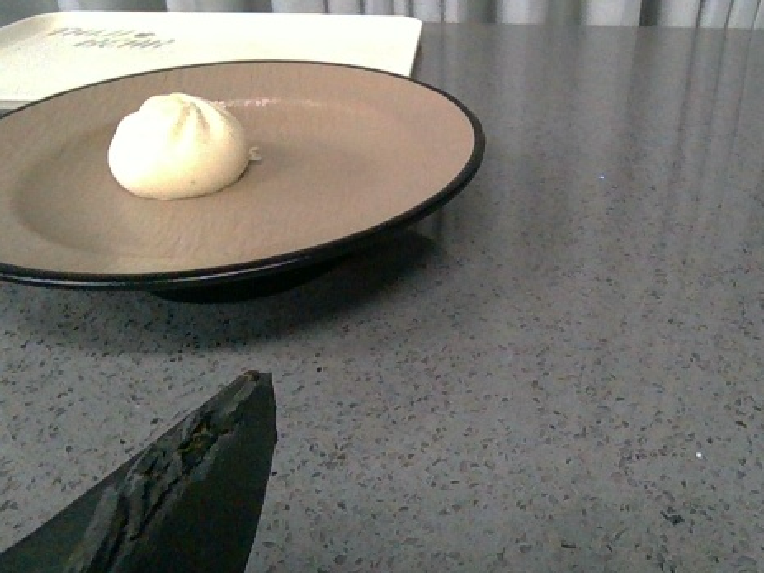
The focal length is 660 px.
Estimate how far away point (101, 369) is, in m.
0.225
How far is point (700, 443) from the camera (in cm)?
20.1
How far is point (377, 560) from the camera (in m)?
0.166
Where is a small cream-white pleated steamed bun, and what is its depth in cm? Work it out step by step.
Pixel: (179, 146)
Opposite edges: (107, 156), (244, 135)
Span in pixels = √((244 - 107)² + (156 - 135)²) = 139 px
True span ≈ 5.7 cm
Depth = focal length × true span / span in pixels = 660 × 5.7 / 139 = 27.1 cm
